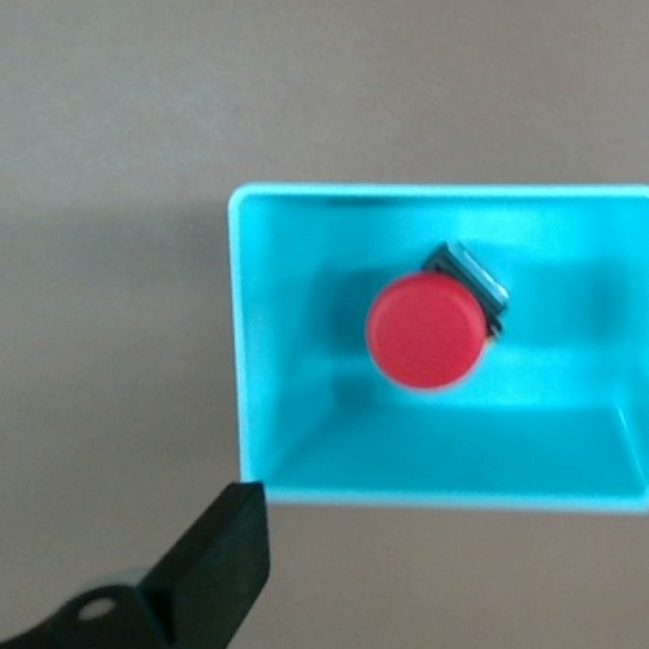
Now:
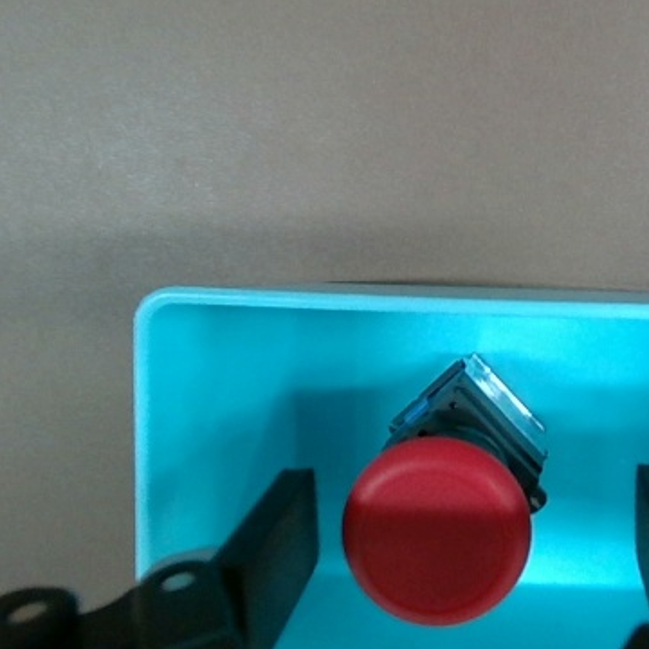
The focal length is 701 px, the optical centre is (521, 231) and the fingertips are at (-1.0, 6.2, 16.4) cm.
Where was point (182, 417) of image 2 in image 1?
[260, 272]
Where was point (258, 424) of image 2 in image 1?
[305, 288]
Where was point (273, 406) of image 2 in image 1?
[315, 277]
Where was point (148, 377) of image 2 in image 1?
[238, 243]
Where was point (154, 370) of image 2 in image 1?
[241, 239]
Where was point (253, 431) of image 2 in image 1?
[302, 291]
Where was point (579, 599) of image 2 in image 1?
[537, 418]
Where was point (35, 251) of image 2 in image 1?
[134, 176]
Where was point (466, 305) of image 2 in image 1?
[440, 187]
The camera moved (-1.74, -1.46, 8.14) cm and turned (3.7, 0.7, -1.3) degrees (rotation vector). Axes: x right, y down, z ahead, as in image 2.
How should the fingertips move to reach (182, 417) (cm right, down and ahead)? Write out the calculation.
Match in image 1: (260, 272)
Lens distortion: small
Corrected for the turn = (260, 272) rotated by (-3.7, -0.7, 1.3) degrees = (247, 312)
Disparity in y = 312 - 417 = -105 px
Pixels from centre = 312 - 231 = 81 px
Depth = (focal length × move down - pixels from centre × move ahead) / disparity = (701 × (-1.46) - 81 × 8.14) / (-105) = (-1023.46 - 659.34) / (-105) = -1682.8 / (-105) = 16.0 cm
Right of the camera = (x - centre x) × depth / focal length = (182 - 521) × 16.0 / 701 = -7.7 cm
Down from the camera = (y - centre y) × depth / focal length = (417 - 231) × 16.0 / 701 = 4.2 cm
Offset = (right, down, depth) - fingertips = (-7.7, 4.2, 16.0) - (-1.0, 6.2, 16.4) = (-6.7, -2.0, -0.4) cm
Is that point where the fingertips would close? no
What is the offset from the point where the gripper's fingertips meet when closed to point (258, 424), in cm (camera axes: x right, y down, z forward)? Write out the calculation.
Match in image 1: (305, 288)
Lens distortion: small
Corrected for the turn = (305, 288) rotated by (-3.7, -0.7, 1.3) degrees = (292, 329)
Disparity in y = 329 - 424 = -95 px
Pixels from centre = 329 - 231 = 98 px
Depth = (focal length × move down - pixels from centre × move ahead) / disparity = (701 × (-1.46) - 98 × 8.14) / (-95) = (-1023.46 - 797.72) / (-95) = -1821.18 / (-95) = 19.2 cm
Right of the camera = (x - centre x) × depth / focal length = (258 - 521) × 19.2 / 701 = -7.2 cm
Down from the camera = (y - centre y) × depth / focal length = (424 - 231) × 19.2 / 701 = 5.3 cm
Offset = (right, down, depth) - fingertips = (-7.2, 5.3, 19.2) - (-1.0, 6.2, 16.4) = (-6.2, -0.9, 2.8) cm
Is that point where the fingertips would close? no
